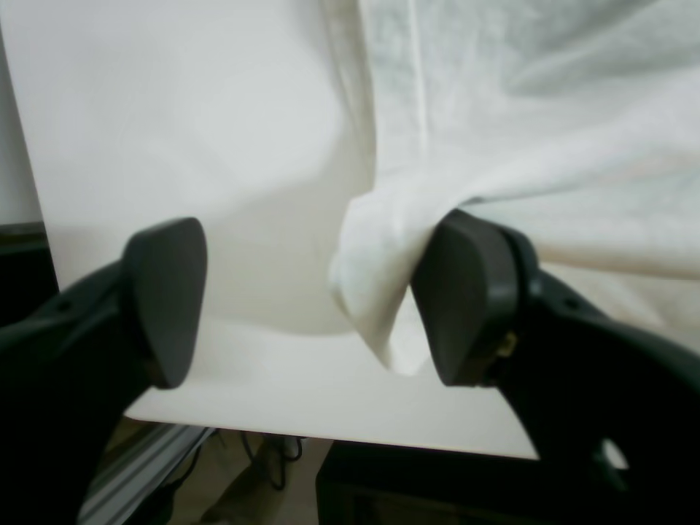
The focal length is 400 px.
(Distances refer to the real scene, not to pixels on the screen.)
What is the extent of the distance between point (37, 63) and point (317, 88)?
0.645 ft

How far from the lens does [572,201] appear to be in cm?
14.1

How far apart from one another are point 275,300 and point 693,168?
0.18 metres

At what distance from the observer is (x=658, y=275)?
140 mm

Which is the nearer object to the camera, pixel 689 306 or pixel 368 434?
pixel 689 306

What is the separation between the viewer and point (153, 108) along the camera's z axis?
0.734 feet

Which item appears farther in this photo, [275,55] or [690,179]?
[275,55]

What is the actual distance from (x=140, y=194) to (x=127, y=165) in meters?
0.02

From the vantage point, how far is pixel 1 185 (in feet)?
1.23

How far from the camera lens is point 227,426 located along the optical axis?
0.811 feet

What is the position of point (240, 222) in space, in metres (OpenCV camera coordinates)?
(-0.062, -0.022, 0.219)

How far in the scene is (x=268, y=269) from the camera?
0.715 feet

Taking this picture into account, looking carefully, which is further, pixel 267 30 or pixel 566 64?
pixel 267 30

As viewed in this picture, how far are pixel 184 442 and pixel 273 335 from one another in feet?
1.34

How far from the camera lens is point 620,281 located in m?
0.14

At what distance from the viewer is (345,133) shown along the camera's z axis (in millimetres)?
192

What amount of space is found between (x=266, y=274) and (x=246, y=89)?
0.323ft

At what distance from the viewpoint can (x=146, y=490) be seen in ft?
1.54

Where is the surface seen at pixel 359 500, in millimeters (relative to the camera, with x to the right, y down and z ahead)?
(12, 333, 551)

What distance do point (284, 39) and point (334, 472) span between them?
0.55 m

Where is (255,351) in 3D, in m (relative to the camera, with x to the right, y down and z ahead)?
(-0.056, 0.053, 0.230)
